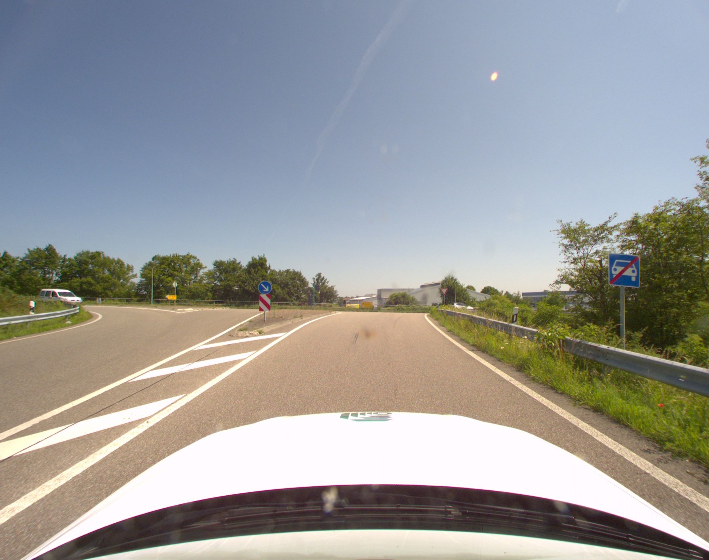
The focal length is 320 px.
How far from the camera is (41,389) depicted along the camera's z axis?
5227 mm

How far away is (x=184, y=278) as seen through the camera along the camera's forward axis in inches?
2075

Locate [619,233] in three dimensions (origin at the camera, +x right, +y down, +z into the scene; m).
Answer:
(10.30, -1.76, 12.13)

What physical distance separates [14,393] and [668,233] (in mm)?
16477

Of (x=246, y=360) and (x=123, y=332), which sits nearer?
(x=246, y=360)

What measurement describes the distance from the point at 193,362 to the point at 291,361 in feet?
7.18

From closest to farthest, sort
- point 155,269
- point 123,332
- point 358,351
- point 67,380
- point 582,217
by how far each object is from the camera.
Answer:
point 67,380
point 358,351
point 123,332
point 582,217
point 155,269

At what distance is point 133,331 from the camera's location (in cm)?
1277

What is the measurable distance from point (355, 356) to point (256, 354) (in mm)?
2473

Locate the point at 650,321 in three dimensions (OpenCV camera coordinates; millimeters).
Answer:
(9273, 1296, 9679)

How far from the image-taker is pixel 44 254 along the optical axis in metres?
52.0

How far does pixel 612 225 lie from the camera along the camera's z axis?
1266cm

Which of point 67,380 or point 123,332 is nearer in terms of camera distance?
point 67,380

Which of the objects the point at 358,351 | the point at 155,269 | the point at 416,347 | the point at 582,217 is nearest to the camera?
the point at 358,351

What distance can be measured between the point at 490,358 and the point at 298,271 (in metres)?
51.0

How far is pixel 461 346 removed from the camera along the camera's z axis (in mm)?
9229

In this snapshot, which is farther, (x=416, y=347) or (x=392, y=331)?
(x=392, y=331)

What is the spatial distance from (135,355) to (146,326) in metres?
7.83

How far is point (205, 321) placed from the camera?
54.3 feet

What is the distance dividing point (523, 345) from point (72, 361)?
10.3 meters

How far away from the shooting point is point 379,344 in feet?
30.5

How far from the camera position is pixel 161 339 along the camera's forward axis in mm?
10423

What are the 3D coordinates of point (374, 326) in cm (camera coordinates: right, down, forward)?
(93, 212, 1446)
